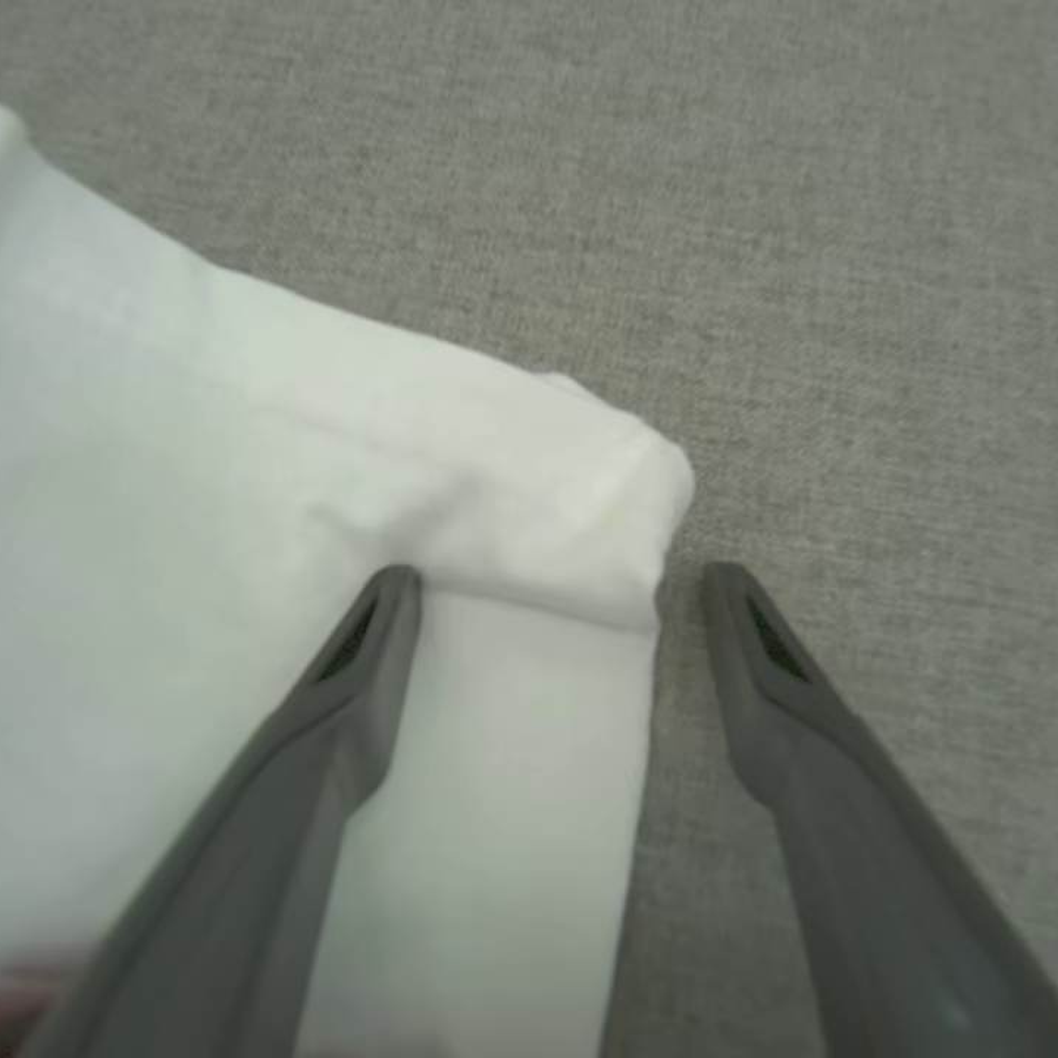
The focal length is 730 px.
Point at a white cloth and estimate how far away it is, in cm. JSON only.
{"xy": [77, 460], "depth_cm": 10.6}
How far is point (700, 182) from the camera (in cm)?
12.1
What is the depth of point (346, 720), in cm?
8.1
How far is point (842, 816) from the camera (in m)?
0.07
